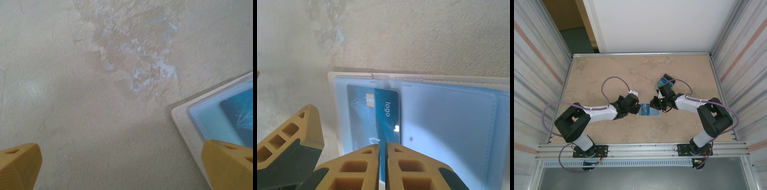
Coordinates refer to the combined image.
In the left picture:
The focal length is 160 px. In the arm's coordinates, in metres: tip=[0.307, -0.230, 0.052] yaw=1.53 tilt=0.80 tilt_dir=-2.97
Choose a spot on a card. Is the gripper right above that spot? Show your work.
Card: at (240, 115)
Spot straight below the gripper: (129, 146)
Gap right in the image ≈ 0.080 m
Gap up in the image ≈ 0.021 m
Image right, in the arm's axes = (cos(yaw), sin(yaw)) = (cos(1.53), sin(1.53)) = (0.041, 0.999)
Image up, in the arm's axes = (-sin(yaw), cos(yaw)) = (-0.999, 0.041)
Move = gap right × image right + gap up × image up = 0.080 × (0.041, 0.999) + 0.021 × (-0.999, 0.041) = (-0.018, 0.081) m
Goal = tip + move = (0.307, -0.230) + (-0.018, 0.081) = (0.289, -0.149) m
Distance to move = √((-0.018)² + 0.081²) = 0.083 m
Lined up (within 0.02 m)? 0.083 ≥ 0.02, so no
